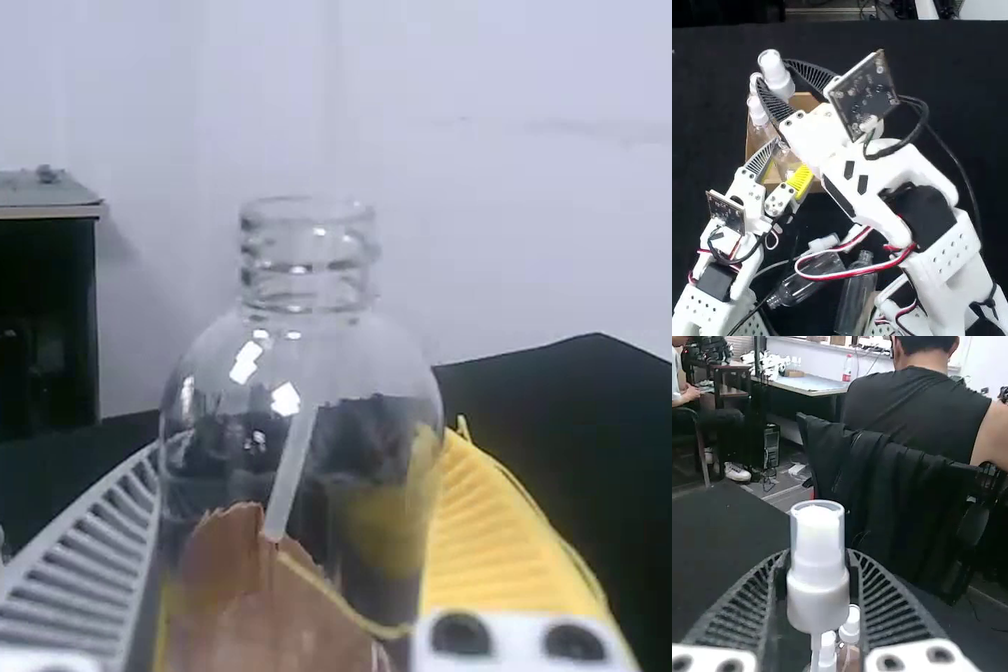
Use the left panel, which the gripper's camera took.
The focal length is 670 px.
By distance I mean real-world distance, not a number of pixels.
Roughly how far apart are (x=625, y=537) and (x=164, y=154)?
1.58 m

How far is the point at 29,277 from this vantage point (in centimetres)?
172.3

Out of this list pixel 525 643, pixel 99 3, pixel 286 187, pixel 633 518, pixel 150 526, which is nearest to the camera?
pixel 525 643

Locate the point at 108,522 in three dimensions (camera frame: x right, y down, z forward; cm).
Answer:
(-3.2, 2.7, 9.5)

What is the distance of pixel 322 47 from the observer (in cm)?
119.6

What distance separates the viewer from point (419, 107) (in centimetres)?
101.2

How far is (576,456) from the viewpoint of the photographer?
0.55 meters

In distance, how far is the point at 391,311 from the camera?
1.14m

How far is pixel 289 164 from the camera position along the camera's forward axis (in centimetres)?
133.2

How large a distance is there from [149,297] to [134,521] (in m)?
1.84

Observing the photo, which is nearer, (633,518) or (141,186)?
(633,518)

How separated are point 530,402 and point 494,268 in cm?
32.4

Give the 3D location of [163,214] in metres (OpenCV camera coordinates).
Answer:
(-0.467, -0.331, 1.797)

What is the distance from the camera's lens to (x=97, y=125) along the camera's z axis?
1781mm

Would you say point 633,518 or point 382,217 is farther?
point 382,217

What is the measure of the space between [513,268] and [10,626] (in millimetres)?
875

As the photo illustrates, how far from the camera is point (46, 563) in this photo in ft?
0.28

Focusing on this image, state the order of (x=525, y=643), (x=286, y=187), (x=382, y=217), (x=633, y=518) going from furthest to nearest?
(x=286, y=187)
(x=382, y=217)
(x=633, y=518)
(x=525, y=643)

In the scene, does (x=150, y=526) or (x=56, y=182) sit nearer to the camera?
(x=150, y=526)

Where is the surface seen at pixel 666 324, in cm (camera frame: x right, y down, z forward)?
(34.8, -1.2, 73.7)

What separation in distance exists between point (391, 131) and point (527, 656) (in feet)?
3.48

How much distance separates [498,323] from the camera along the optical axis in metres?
0.94

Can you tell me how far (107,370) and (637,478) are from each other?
1664mm
